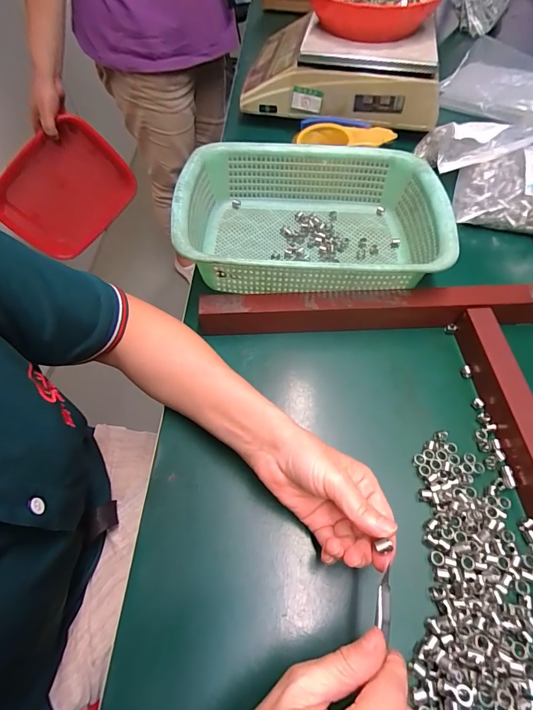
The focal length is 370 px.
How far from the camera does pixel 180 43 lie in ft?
2.70

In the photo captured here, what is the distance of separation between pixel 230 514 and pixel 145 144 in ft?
3.46

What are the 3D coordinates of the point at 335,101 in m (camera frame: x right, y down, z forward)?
(0.112, -0.409, 0.618)

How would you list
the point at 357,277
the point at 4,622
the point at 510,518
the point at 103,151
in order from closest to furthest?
1. the point at 4,622
2. the point at 510,518
3. the point at 357,277
4. the point at 103,151

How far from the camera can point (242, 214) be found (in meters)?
0.52

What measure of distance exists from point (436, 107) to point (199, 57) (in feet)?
1.86

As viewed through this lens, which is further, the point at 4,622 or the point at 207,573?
the point at 207,573

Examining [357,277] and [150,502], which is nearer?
[150,502]

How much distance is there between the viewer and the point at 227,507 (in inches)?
12.37

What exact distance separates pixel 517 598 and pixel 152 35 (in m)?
1.07

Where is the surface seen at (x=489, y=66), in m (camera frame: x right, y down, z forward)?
(0.436, -0.565, 0.749)

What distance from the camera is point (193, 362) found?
0.33m

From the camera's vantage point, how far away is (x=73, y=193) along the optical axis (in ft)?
3.12

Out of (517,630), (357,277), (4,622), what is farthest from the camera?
(357,277)

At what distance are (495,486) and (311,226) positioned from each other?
37.0cm

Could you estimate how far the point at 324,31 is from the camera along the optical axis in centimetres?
61.7

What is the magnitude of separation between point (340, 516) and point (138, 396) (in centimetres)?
40.2

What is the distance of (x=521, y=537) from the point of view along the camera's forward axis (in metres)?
0.30

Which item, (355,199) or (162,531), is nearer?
(162,531)

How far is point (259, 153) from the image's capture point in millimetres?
486

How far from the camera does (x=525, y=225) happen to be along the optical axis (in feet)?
1.67

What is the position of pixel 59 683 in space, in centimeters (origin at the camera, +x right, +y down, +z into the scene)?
(-19.9, 31.7, 35.1)

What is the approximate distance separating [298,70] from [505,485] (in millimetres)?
638
